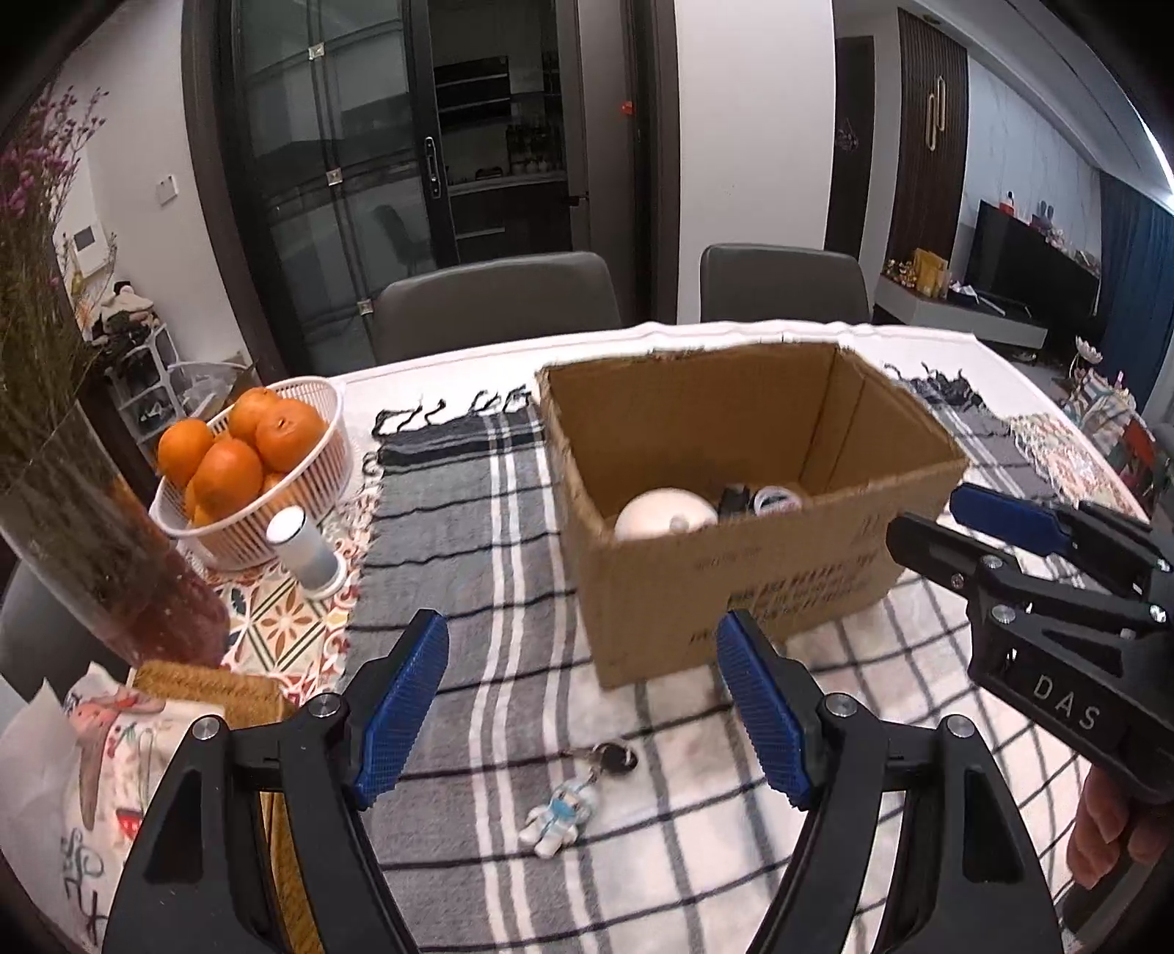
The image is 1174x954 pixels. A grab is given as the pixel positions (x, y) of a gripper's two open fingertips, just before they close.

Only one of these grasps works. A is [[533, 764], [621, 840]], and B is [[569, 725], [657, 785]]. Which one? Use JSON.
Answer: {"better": "A", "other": "slips"}

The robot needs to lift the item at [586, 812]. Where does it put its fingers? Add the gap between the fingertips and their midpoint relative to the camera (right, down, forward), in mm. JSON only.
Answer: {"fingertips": [[553, 773], [611, 821]], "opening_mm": 46, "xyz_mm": [0, 170, 218]}

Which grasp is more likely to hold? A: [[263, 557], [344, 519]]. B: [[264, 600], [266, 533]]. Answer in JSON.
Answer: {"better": "A", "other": "misses"}

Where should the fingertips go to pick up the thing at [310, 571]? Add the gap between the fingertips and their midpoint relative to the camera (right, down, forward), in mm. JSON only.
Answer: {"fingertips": [[274, 573], [330, 527]], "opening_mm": 62, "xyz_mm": [-225, 41, 312]}

